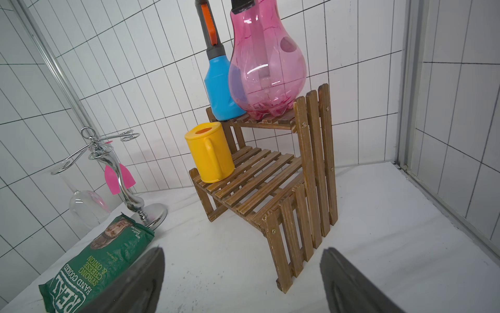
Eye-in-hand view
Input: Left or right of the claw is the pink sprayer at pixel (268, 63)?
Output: Right.
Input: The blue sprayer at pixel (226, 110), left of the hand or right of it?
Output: Left.
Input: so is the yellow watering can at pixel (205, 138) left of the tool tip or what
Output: Yep.
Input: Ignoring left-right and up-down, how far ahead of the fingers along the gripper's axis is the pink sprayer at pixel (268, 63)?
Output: About 9.9 in.
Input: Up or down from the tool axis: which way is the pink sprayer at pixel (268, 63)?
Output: Up.
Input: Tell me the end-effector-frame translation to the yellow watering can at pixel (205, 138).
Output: 3.3 in to the left; 2.0 in down; 11.8 in forward.
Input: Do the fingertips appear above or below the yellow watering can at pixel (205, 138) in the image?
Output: Below.
